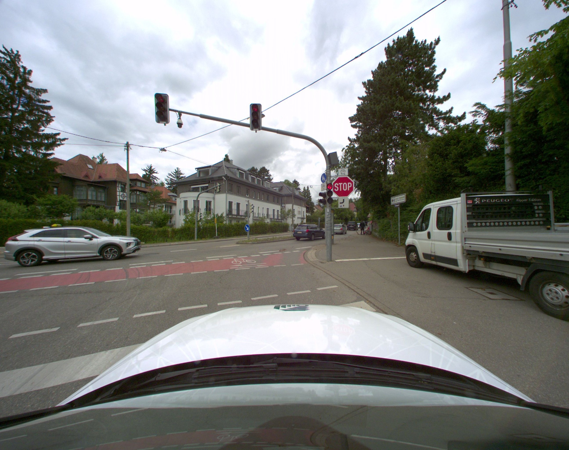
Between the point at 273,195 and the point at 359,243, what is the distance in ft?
123

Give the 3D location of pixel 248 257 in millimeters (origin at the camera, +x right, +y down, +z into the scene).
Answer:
(-1879, 1563, 10107)

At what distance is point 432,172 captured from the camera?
9.53 meters

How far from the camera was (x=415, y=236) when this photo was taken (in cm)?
716

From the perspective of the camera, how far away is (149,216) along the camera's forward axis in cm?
3255

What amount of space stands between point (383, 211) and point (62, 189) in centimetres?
5261

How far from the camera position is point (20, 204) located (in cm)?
2603

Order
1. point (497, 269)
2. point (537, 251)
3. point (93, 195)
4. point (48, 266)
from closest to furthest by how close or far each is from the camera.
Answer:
1. point (537, 251)
2. point (497, 269)
3. point (48, 266)
4. point (93, 195)

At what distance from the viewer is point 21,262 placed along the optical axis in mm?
8834

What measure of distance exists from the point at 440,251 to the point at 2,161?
42840 mm

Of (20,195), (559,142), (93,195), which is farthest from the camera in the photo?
(93,195)

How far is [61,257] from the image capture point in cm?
928

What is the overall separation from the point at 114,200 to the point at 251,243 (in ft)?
132

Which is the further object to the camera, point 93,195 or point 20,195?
point 93,195

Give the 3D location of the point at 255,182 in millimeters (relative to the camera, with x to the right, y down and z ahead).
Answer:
(-7007, -8754, 45358)

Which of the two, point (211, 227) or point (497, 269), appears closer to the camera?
point (497, 269)

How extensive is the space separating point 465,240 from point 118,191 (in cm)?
5366

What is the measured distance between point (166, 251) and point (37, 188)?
3151 centimetres

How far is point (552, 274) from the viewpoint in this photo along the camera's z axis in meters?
3.32

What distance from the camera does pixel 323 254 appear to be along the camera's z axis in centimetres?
1091

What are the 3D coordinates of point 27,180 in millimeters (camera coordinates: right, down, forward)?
(-33181, -5435, 27096)

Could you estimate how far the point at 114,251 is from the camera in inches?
396
